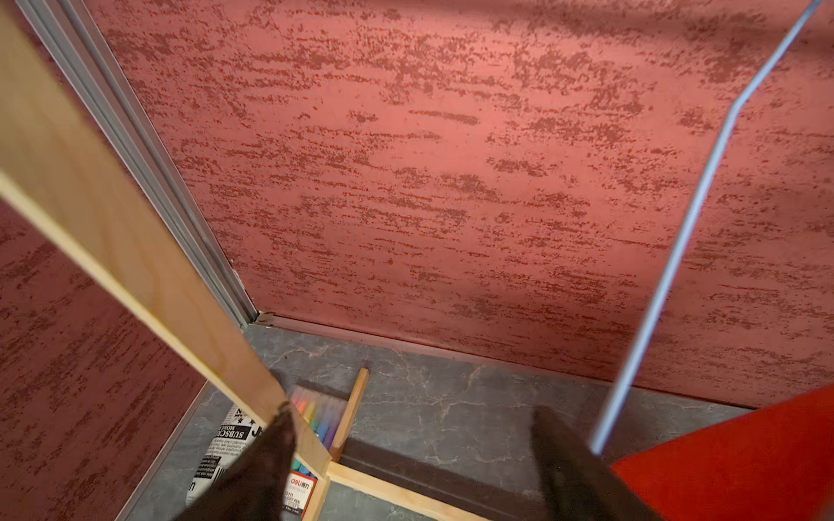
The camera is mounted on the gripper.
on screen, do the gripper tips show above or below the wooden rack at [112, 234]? below
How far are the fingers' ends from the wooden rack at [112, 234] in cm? 11.6cm
